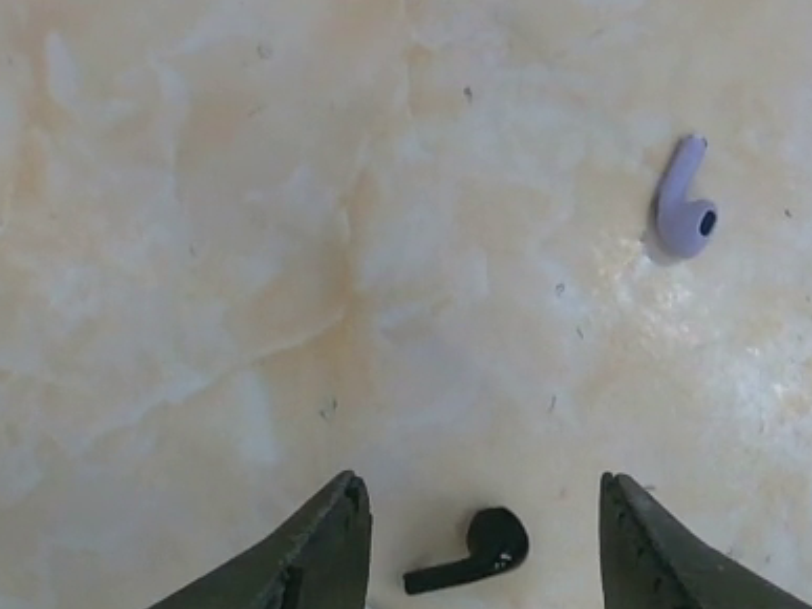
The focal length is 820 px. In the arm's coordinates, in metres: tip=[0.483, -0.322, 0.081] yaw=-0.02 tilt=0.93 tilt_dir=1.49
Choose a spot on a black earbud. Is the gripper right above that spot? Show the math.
Black earbud: pixel (496, 536)
Going straight down, the gripper lands at: (470, 480)
Gap right in the picture ≈ 0.006 m
Gap up in the picture ≈ -0.014 m
Picture right, in the arm's axes = (cos(yaw), sin(yaw)) = (cos(-0.02), sin(-0.02)) = (1.000, -0.020)
Picture up, in the arm's axes = (-sin(yaw), cos(yaw)) = (0.020, 1.000)
Move = gap right * picture right + gap up * picture up = 0.006 * (1.000, -0.020) + (-0.014) * (0.020, 1.000) = (0.006, -0.014) m
Target = tip + move = (0.483, -0.322) + (0.006, -0.014) = (0.489, -0.336) m
Length of the move = sqrt(0.006^2 + (-0.014)^2) = 0.015 m
Lined up (within 0.02 m)? 0.015 < 0.02, so yes
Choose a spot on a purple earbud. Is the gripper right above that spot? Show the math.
Purple earbud: pixel (687, 223)
Going straight down, the gripper lands at: (470, 480)
Gap right in the picture ≈ 0.054 m
Gap up in the picture ≈ 0.063 m
Picture right, in the arm's axes = (cos(yaw), sin(yaw)) = (cos(-0.02), sin(-0.02)) = (1.000, -0.020)
Picture up, in the arm's axes = (-sin(yaw), cos(yaw)) = (0.020, 1.000)
Move = gap right * picture right + gap up * picture up = 0.054 * (1.000, -0.020) + 0.063 * (0.020, 1.000) = (0.055, 0.062) m
Target = tip + move = (0.483, -0.322) + (0.055, 0.062) = (0.538, -0.260) m
Length of the move = sqrt(0.055^2 + 0.062^2) = 0.083 m
Lined up (within 0.02 m)? 0.083 >= 0.02, so no
